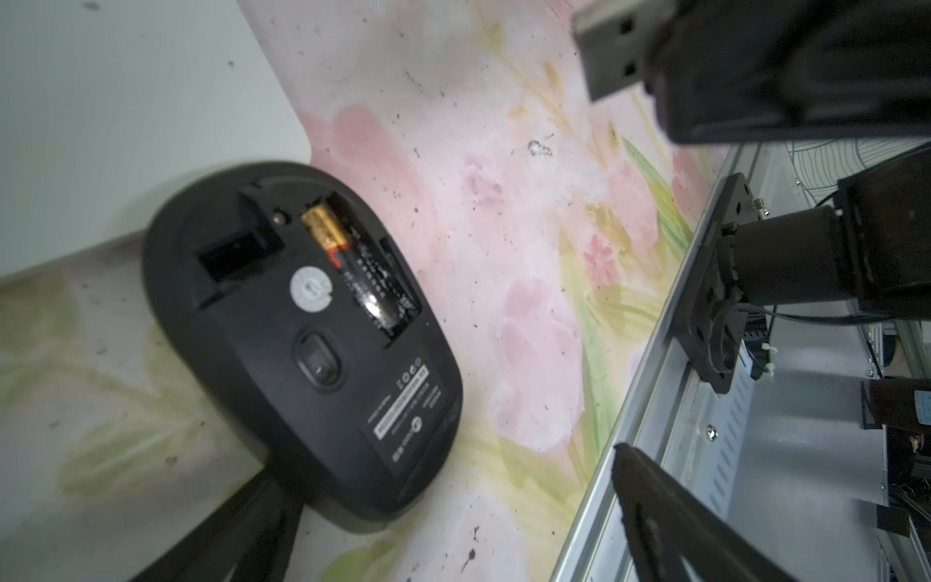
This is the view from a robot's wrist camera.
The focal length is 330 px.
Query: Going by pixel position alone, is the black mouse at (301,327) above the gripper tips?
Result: Yes
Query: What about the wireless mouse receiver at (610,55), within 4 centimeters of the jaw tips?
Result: No
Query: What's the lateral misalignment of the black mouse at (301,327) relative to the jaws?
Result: 1.4 inches left
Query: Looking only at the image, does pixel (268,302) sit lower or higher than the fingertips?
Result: Higher
